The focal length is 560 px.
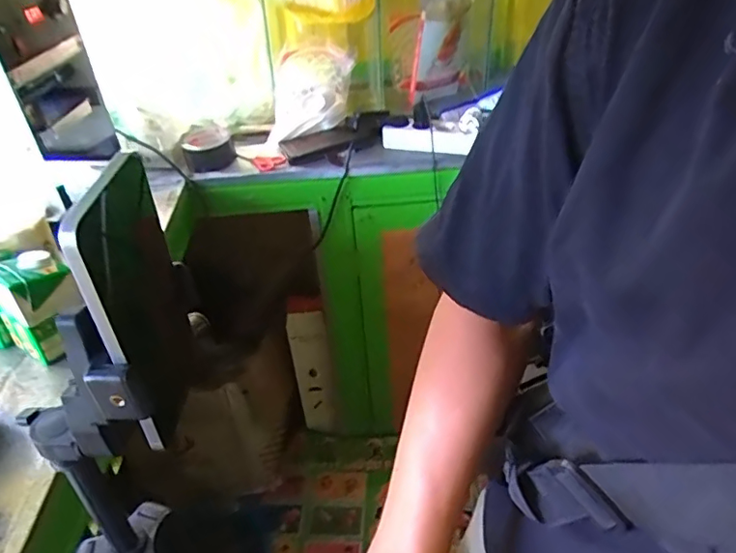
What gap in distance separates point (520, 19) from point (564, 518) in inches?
45.03

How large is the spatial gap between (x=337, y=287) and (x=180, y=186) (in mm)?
396

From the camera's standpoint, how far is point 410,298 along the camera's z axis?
1.20 meters

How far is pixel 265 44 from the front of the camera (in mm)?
1110

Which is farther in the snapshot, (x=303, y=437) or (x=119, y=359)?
(x=303, y=437)

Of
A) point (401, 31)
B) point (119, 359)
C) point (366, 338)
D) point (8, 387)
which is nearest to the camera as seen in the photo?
point (119, 359)

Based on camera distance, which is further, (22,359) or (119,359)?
(22,359)

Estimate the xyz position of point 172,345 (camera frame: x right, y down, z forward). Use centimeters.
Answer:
(-40.4, 14.3, 115.1)

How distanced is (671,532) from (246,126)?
40.92 inches

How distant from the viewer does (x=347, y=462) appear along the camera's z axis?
1510 millimetres

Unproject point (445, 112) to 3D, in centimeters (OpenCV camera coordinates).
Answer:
(15.6, -32.8, 111.7)

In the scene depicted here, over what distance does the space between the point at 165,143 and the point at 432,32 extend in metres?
0.55

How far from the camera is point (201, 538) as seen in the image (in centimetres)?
123.0

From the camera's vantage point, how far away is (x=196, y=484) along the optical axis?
4.069ft

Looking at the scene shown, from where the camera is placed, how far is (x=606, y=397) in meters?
0.27

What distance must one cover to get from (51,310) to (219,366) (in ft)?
2.01

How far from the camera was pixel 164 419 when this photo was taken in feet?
3.76

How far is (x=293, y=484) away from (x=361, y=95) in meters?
0.99

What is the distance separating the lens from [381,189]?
1.03 metres

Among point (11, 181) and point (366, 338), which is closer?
point (11, 181)

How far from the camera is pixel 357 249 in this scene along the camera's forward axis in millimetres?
1150

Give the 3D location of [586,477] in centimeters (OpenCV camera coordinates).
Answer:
(11.9, 10.9, 30.2)

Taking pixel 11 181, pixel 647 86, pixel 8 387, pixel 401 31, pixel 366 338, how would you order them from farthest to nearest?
pixel 366 338 > pixel 401 31 > pixel 11 181 > pixel 8 387 > pixel 647 86
